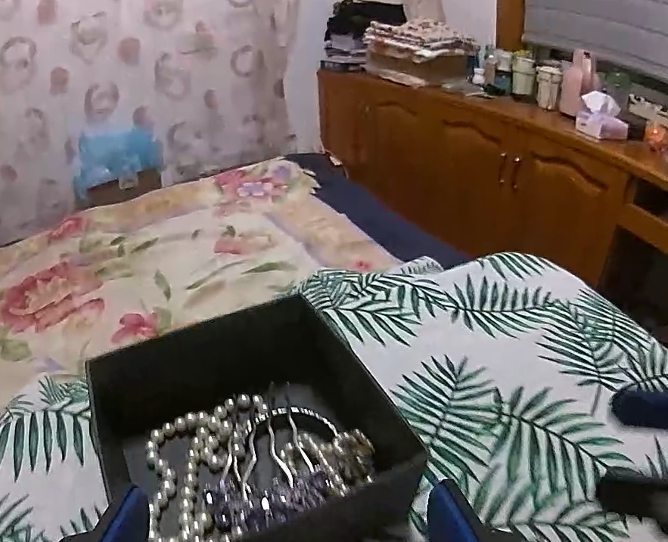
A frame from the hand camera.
Prompt: Tell me if the point at (323,20) is beyond 90 cm from the camera. True or false?
Response: true

Prompt: Tell me if the point at (178,456) is beyond 40 cm from the camera. True or false?
Response: false

Prompt: Tell me if the point at (573,196) is beyond 50 cm from the camera. True or false?
Response: true

Prompt: Tell me if the point at (174,214) is beyond 290 cm from the camera. True or false?
Response: false

Prompt: Tell me if the point at (564,528) is beyond 8 cm from the camera. True or false?
Response: true

